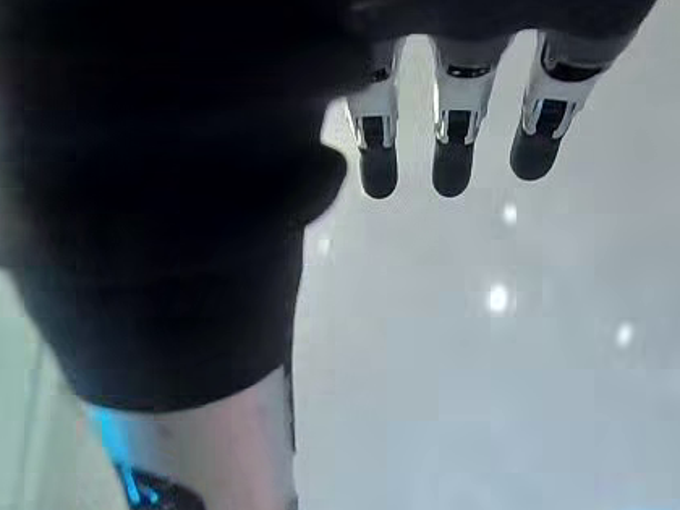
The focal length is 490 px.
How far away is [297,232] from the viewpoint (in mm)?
64

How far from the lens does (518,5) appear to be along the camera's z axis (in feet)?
0.22

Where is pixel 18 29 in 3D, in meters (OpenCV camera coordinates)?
(-0.028, -0.019, 0.047)

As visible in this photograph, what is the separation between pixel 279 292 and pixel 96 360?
23 millimetres

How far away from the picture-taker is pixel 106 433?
66mm

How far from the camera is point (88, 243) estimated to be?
5.1cm

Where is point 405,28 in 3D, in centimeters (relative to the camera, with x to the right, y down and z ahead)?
(0.9, -2.9, 6.7)

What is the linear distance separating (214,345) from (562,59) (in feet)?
0.31

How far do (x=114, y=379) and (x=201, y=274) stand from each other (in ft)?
0.06

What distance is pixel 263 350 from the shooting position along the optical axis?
6.6 cm

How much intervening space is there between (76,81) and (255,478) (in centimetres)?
5.6

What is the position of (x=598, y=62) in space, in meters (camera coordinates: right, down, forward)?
(0.055, -0.040, 0.105)

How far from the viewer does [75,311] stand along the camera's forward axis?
0.06 m

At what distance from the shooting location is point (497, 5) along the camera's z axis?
0.07m

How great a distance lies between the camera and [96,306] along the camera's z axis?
0.06 metres

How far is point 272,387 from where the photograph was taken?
7.0 cm

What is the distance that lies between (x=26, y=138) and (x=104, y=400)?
32 mm
